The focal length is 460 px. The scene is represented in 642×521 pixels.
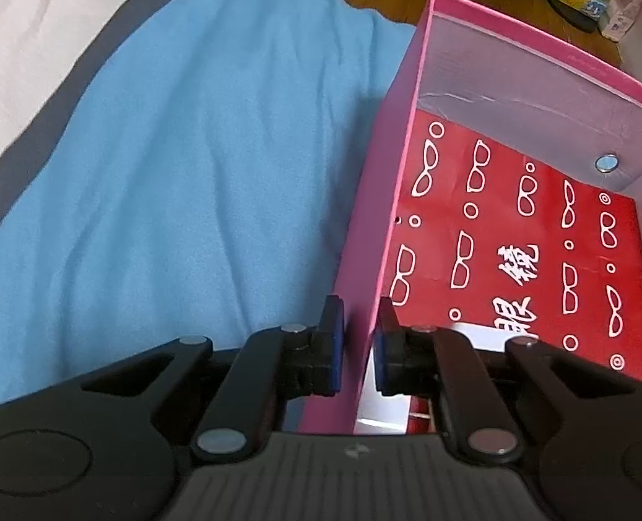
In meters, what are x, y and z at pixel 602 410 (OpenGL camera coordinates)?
(0.045, -0.026, -0.063)

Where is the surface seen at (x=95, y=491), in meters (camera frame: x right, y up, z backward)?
(-0.030, -0.032, -0.052)

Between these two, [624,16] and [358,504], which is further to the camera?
[624,16]

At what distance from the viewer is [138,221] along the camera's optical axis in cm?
23.6

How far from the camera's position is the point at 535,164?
280mm

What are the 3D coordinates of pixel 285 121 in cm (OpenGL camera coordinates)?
(-2.3, 8.8, -28.5)

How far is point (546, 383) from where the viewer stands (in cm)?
7.5

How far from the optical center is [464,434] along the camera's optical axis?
0.212ft

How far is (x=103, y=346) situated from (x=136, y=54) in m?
0.19

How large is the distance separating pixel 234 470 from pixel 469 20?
0.803 feet

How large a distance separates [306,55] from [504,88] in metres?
0.14

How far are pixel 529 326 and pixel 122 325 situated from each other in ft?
0.71

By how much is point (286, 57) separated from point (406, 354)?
26.9 cm

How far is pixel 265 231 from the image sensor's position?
0.830ft

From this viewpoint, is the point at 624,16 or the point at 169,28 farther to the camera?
the point at 624,16

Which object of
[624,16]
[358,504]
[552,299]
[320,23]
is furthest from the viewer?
[624,16]

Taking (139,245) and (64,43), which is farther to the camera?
(64,43)

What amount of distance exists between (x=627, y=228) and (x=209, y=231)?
275 mm

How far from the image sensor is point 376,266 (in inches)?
5.72

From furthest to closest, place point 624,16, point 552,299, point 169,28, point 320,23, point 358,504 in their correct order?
point 624,16 → point 320,23 → point 169,28 → point 552,299 → point 358,504

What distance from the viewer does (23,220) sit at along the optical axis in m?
0.22

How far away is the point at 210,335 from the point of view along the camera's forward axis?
225 millimetres

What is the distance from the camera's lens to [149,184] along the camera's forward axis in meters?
0.25
